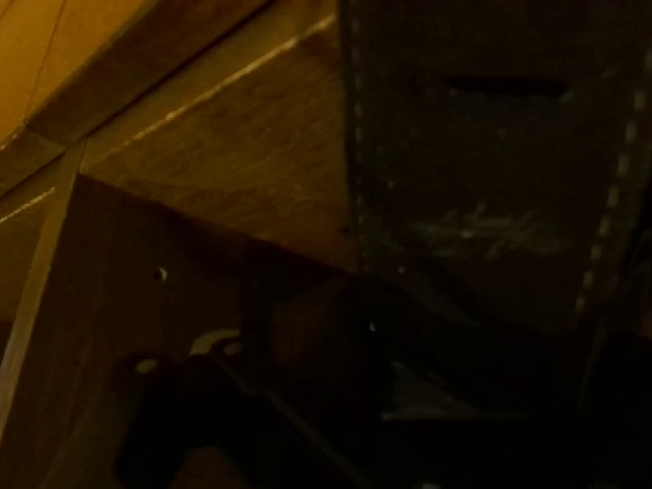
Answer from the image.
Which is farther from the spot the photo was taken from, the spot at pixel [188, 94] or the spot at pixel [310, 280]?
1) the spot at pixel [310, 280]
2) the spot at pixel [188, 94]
1
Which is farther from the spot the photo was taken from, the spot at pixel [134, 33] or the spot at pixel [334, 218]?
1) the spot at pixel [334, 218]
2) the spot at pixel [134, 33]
1
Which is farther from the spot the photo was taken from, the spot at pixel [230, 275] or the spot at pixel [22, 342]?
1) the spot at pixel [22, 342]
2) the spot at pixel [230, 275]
2
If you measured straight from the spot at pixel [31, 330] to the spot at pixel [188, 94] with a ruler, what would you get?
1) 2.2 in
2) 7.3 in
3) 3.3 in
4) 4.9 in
3
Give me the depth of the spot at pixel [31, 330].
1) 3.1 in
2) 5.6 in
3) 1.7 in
2
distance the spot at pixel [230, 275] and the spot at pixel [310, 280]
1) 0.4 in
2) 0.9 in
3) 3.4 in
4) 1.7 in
4
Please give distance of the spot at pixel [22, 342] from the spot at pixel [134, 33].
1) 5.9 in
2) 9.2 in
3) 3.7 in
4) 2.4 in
3
